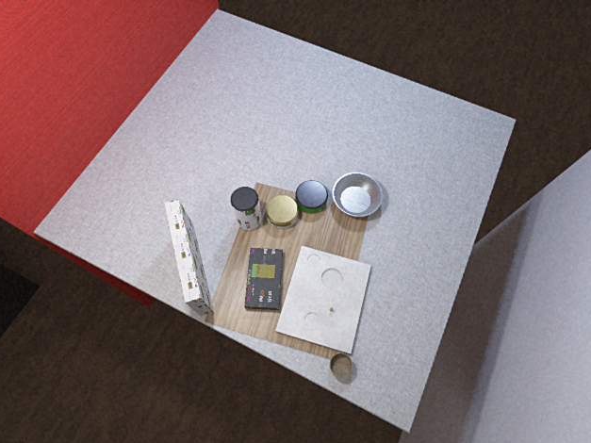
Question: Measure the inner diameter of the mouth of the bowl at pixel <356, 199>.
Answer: 12.4 cm

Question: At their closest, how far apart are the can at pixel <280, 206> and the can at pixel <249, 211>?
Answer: 1.2 cm

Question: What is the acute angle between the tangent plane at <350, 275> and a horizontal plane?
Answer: 0°

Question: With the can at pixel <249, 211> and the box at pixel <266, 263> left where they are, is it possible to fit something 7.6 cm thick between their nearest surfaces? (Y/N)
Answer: N

